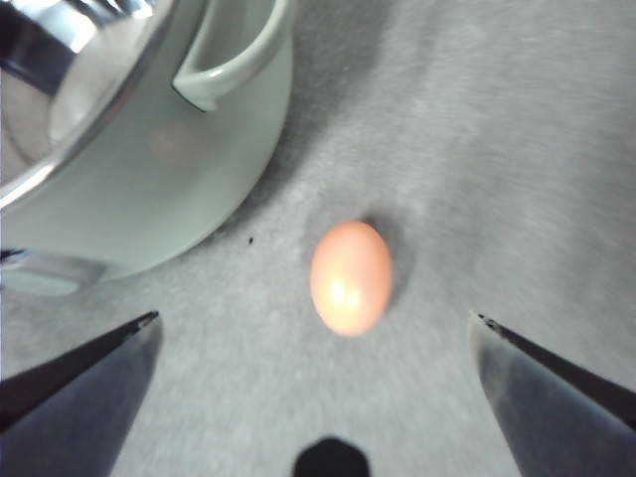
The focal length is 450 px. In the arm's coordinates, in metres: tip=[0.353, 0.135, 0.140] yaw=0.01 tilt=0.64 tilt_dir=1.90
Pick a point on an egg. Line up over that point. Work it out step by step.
Egg: pixel (350, 276)
Spot straight below the gripper: (367, 332)
Offset right in the image ≈ -0.007 m
Offset up in the image ≈ 0.027 m
Image right, in the arm's axes = (cos(yaw), sin(yaw)) = (cos(0.01), sin(0.01)) = (1.000, 0.010)
Image up, in the arm's axes = (-sin(yaw), cos(yaw)) = (-0.010, 1.000)
Move = offset right × image right + offset up × image up = -0.007 × (1.000, 0.010) + 0.027 × (-0.010, 1.000) = (-0.007, 0.027) m
New position = tip + move = (0.353, 0.135) + (-0.007, 0.027) = (0.346, 0.162) m
Length of the move = √((-0.007)² + 0.027²) = 0.028 m
Lined up before the move (within 0.02 m)? 0.028 ≥ 0.02, so no
